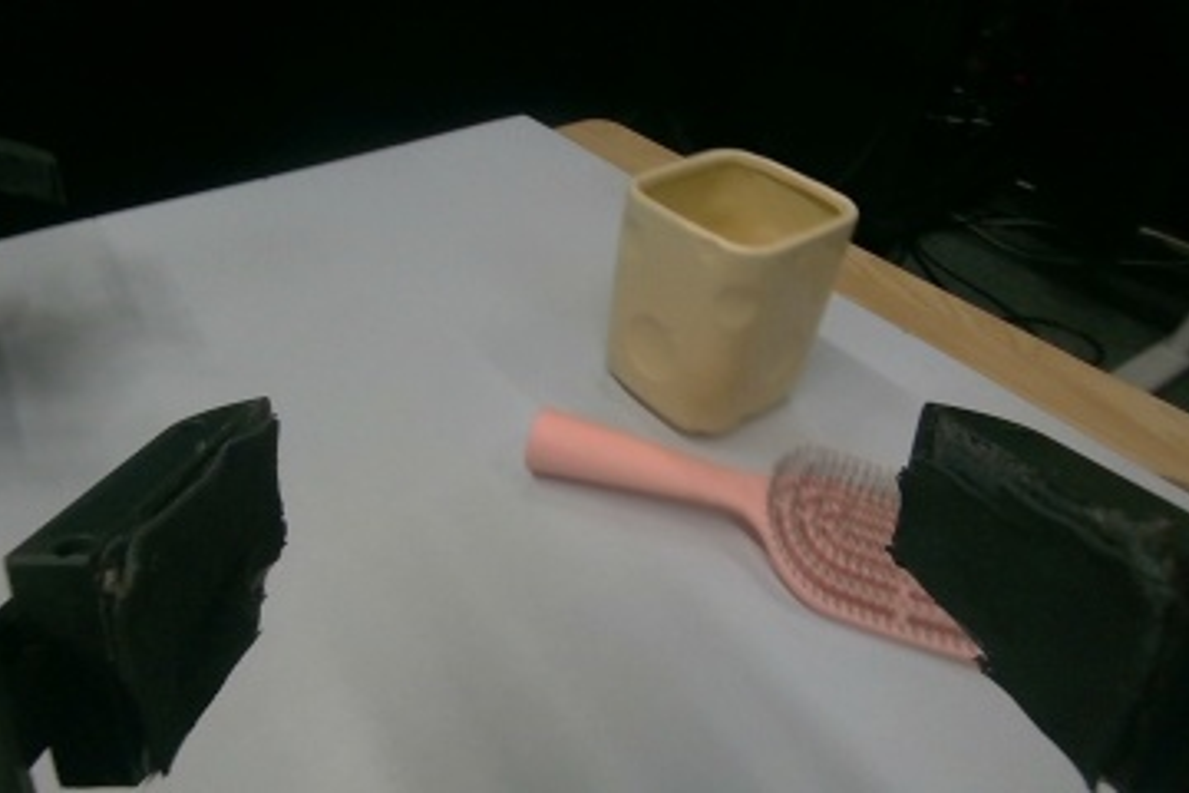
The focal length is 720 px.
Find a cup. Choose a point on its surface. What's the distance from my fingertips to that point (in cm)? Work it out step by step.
Where the fingertips would meet: pixel (571, 437), depth ≈ 11.2 cm
Cup: pixel (761, 206), depth ≈ 35.0 cm
Ahead = object depth - fingertip depth = 35.0 - 11.2 = 23.8 cm
Right of the fingertips ≈ 11.2 cm
Down from the fingertips ≈ -9.9 cm
Straight-line distance = √(ahead² + right² + down²) = √(23.8² + 11.2² + (-9.9)²) = 28.1 cm
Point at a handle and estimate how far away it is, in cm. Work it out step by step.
Position in the image: (586, 454)
Edges: (529, 437), (763, 493)
Span in the image = √((763 - 529)² + (493 - 437)²) = 241 px
True span ≈ 10.2 cm
Distance = focal length · true span / span in the image = 720 · 10.2 / 241 = 30.5 cm
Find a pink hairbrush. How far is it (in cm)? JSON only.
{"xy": [820, 507], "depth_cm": 29.8}
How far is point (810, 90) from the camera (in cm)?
144.5
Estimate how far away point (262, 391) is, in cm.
37.7
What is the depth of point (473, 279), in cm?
45.9
